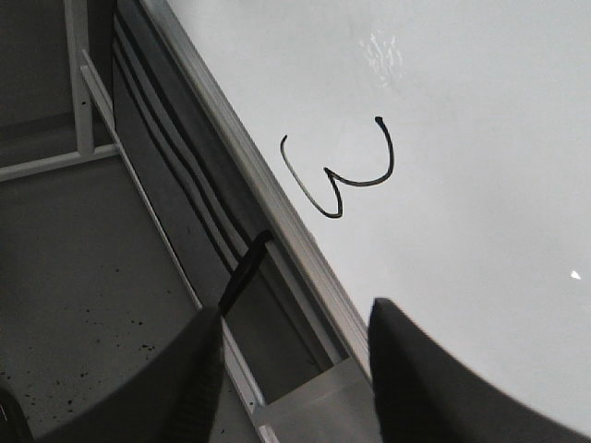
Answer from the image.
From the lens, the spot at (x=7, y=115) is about 41 inches away.
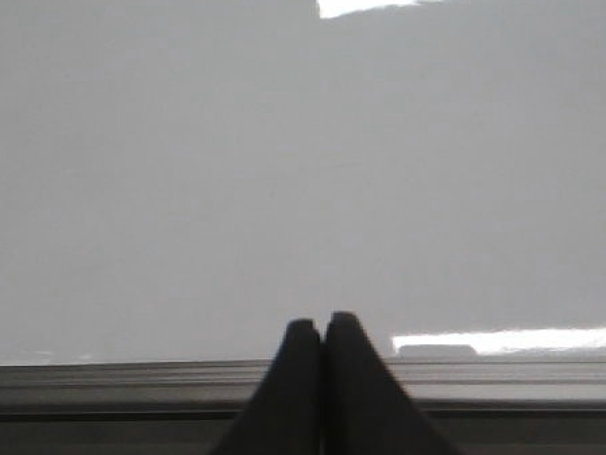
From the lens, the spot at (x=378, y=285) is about 12 inches away.
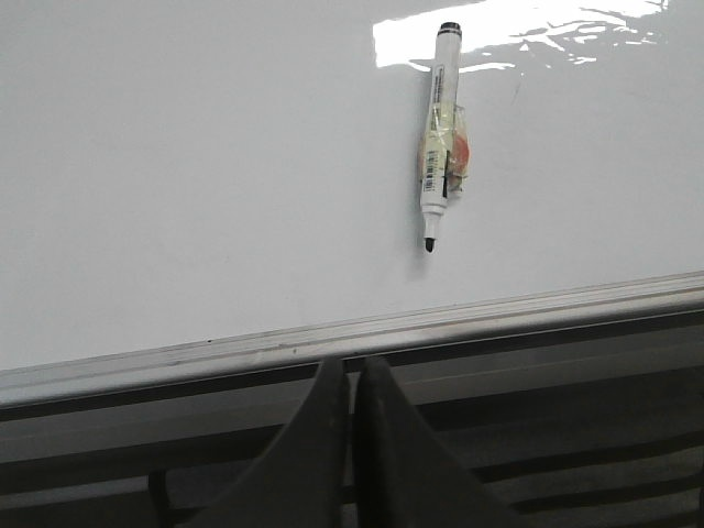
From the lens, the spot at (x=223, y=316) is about 12 inches away.
